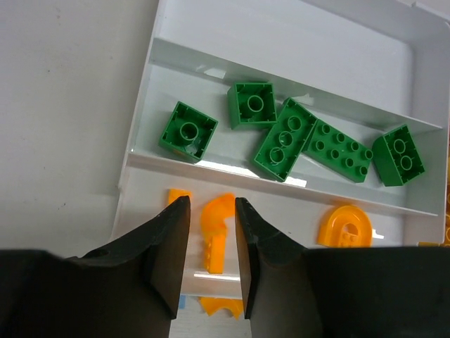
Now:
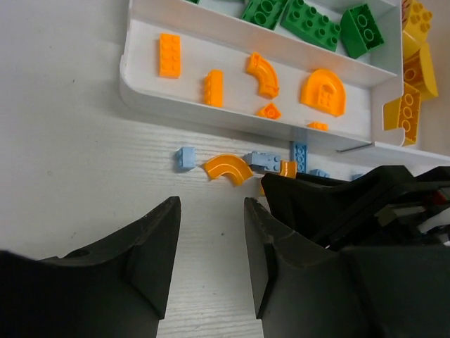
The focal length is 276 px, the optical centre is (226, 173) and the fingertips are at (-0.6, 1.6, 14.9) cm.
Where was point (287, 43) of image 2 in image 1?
[302, 191]
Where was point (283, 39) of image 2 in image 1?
[297, 189]
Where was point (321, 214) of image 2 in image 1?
out of view
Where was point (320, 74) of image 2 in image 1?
[343, 210]
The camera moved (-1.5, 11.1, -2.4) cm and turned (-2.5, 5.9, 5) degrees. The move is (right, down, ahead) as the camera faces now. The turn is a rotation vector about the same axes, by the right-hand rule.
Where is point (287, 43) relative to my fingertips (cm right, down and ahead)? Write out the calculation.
In image 1: (302, 191)
Lens distortion: small
Corrected for the turn = (302, 191) rotated by (2.5, -5.9, -5) degrees = (273, 173)
Shift in y = 173 − 43 = 130 px
Pixels from centre = 173 − 173 = 0 px
Depth = (focal length × move down − pixels from centre × move ahead) ÷ shift = (276 × 11.1 − 0 × (-2.4)) ÷ 130 = (3063.6 − 0) ÷ 130 = 3063.6 ÷ 130 = 23.6 cm
Right of the camera = (x − centre x) × depth ÷ focal length = (287 − 226) × 23.6 ÷ 276 = 5.2 cm
Down from the camera = (y − centre y) × depth ÷ focal length = (43 − 173) × 23.6 ÷ 276 = -11.1 cm
Offset = (right, down, depth) − fingertips = (5.2, -11.1, 23.6) − (-0.6, 1.6, 14.9) = (5.8, -12.7, 8.7) cm
Between the fingers? no
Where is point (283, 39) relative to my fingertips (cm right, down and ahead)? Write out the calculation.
In image 1: (297, 189)
Lens distortion: small
Corrected for the turn = (297, 189) rotated by (2.5, -5.9, -5) degrees = (268, 172)
Shift in y = 172 − 39 = 133 px
Pixels from centre = 172 − 173 = -1 px
Depth = (focal length × move down − pixels from centre × move ahead) ÷ shift = (276 × 11.1 − (-1) × (-2.4)) ÷ 133 = (3063.6 − 2.4) ÷ 133 = 3061.2 ÷ 133 = 23.0 cm
Right of the camera = (x − centre x) × depth ÷ focal length = (283 − 226) × 23.0 ÷ 276 = 4.8 cm
Down from the camera = (y − centre y) × depth ÷ focal length = (39 − 173) × 23.0 ÷ 276 = -11.2 cm
Offset = (right, down, depth) − fingertips = (4.8, -11.2, 23.0) − (-0.6, 1.6, 14.9) = (5.4, -12.8, 8.1) cm
Between the fingers? no
